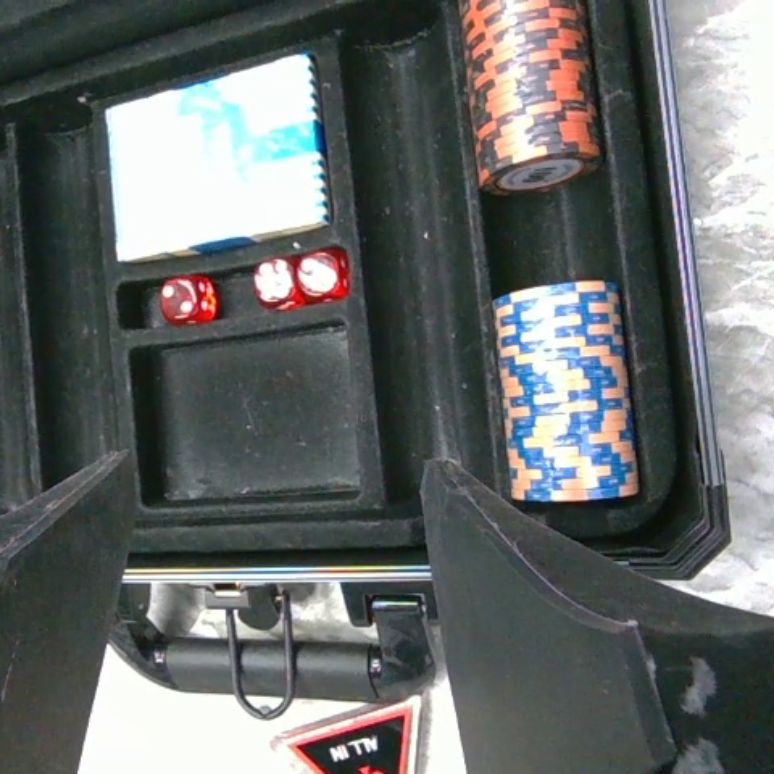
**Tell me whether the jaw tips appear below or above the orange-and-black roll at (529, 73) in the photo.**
Below.

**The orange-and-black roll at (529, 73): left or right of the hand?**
Right.

